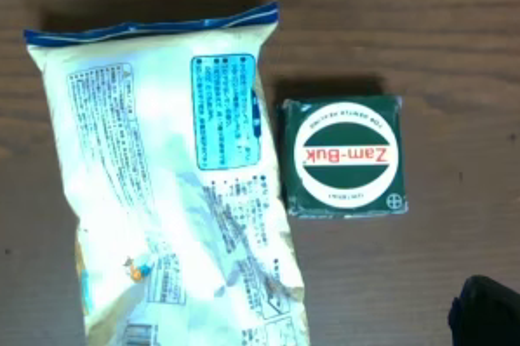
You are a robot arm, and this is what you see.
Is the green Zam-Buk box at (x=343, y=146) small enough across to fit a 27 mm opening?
no
